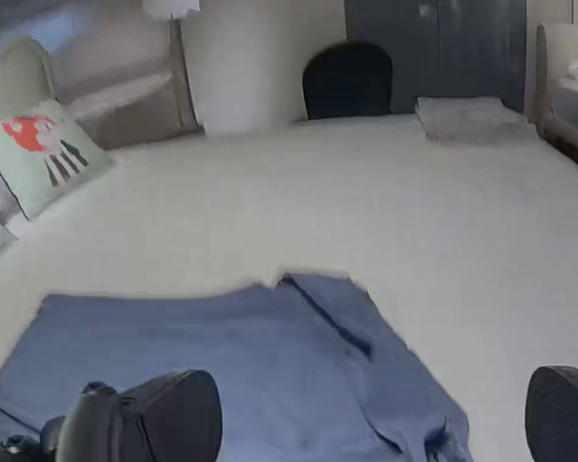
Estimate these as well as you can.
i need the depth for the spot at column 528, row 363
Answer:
approx. 0.251 metres
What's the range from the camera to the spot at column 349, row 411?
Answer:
approx. 0.258 metres
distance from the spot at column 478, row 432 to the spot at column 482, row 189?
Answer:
approx. 0.464 metres
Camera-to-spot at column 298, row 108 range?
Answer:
approx. 2.634 metres
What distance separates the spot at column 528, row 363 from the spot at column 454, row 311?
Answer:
approx. 0.101 metres
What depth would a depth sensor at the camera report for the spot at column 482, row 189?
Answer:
approx. 0.553 metres
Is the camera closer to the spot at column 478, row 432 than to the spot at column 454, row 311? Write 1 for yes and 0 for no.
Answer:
1
